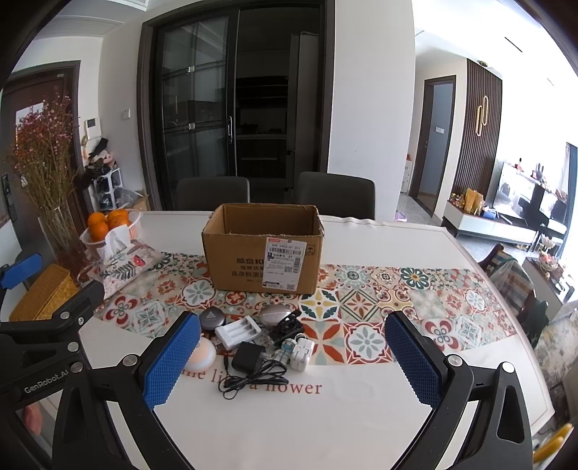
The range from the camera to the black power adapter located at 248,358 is 0.329 metres.
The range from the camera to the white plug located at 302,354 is 0.324 metres.
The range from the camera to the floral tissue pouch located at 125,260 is 0.472 metres.
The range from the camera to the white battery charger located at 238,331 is 0.392 metres.
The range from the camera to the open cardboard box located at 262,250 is 0.428 metres.
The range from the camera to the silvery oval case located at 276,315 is 0.412 metres.
